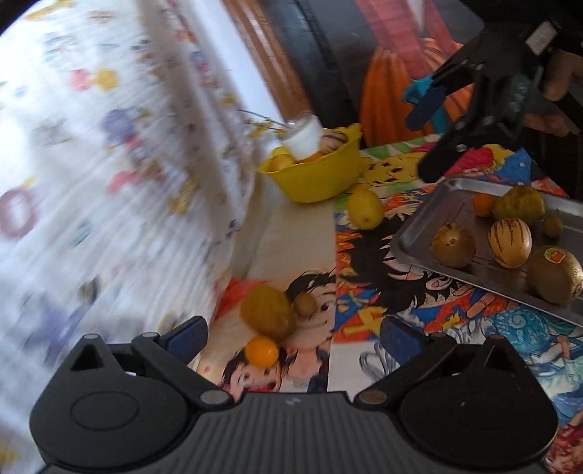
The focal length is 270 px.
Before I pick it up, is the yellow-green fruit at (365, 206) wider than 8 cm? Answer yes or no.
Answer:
No
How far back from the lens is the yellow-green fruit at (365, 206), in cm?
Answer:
Approx. 35.4 cm
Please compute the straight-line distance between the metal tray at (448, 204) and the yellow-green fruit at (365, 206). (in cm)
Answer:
Approx. 12.8 cm
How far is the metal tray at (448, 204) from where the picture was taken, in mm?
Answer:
Approx. 342 mm
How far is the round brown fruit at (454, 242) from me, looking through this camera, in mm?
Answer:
Approx. 241 mm
